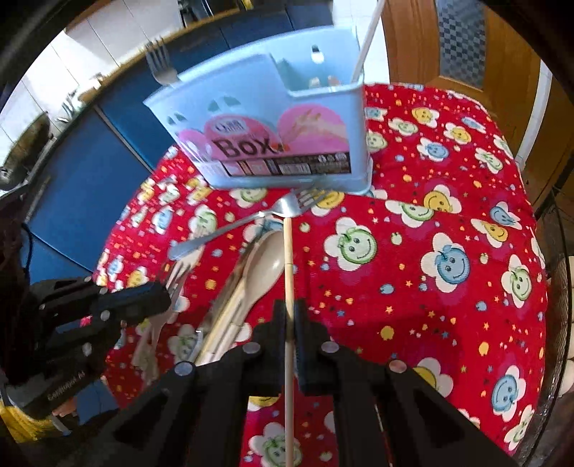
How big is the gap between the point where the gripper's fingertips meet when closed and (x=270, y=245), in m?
0.059

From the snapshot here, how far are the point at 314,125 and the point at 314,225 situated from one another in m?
0.078

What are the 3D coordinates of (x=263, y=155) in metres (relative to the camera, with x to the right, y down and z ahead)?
(-0.021, -0.079, 0.172)

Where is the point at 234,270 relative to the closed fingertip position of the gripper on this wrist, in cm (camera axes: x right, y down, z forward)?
(-4.5, -1.9, 4.6)

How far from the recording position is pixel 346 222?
163 millimetres

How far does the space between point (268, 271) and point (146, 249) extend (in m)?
0.179

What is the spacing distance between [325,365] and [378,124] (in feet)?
0.895

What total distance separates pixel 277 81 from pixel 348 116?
51 millimetres

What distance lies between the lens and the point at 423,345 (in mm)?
110

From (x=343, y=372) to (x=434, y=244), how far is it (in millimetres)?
117

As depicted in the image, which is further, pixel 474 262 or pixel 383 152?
pixel 383 152

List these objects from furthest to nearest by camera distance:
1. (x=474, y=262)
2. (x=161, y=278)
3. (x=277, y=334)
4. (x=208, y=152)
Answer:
(x=161, y=278) > (x=208, y=152) > (x=474, y=262) > (x=277, y=334)

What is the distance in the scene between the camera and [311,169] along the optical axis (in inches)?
6.89

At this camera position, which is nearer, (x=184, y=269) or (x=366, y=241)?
(x=366, y=241)

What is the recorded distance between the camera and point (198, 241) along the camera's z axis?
8.21 inches

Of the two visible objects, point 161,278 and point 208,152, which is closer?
point 208,152

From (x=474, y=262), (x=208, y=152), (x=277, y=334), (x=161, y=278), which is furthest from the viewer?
(x=161, y=278)

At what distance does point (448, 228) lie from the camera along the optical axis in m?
0.130

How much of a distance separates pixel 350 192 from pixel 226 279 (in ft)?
0.433

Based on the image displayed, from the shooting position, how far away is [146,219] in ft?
0.854

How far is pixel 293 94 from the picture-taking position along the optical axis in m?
0.114

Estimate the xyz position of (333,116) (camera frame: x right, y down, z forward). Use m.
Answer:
(0.030, -0.088, 0.124)

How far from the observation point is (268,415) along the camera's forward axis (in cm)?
12.0

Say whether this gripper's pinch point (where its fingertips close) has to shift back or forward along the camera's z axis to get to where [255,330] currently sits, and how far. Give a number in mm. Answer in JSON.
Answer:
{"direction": "back", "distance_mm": 37}

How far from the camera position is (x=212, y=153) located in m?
0.186

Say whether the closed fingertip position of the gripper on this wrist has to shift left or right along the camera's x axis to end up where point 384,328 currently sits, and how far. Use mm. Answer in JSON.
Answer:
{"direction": "right", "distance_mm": 61}

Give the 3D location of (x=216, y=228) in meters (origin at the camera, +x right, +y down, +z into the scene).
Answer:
(-0.070, -0.020, 0.207)
